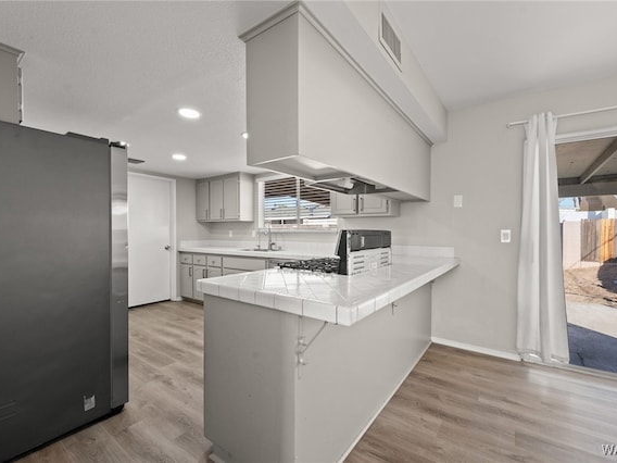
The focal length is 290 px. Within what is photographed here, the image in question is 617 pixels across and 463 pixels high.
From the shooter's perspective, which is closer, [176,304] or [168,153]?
[168,153]

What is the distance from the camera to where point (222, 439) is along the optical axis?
1524 mm

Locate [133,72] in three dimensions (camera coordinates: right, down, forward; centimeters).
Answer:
(-115, -105, 195)

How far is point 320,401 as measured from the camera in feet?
4.58

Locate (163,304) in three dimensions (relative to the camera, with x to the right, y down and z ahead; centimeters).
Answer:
(-244, 124, 499)

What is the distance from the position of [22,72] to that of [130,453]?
2.41 m

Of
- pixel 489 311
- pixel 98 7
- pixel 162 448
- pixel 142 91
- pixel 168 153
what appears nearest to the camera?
pixel 98 7

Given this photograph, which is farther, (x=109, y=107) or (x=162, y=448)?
(x=109, y=107)

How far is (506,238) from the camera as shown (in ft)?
8.84

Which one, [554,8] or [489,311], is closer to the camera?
[554,8]

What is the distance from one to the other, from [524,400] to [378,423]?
1.11 metres

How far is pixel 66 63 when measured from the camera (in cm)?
184

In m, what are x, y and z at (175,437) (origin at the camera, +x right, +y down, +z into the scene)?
(-0.78, 1.21, 1.74)

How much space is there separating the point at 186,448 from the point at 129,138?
10.1 feet

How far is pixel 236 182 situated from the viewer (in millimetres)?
5054

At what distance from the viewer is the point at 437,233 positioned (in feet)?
10.0

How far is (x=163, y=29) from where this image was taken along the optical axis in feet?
5.09

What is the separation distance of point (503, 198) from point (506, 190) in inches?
2.9

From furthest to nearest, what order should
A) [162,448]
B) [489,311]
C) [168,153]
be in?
[168,153] → [489,311] → [162,448]

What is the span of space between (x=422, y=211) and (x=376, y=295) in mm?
2168

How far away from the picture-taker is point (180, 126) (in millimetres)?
2927

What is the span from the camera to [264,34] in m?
1.44

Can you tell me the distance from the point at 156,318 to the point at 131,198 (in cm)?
199
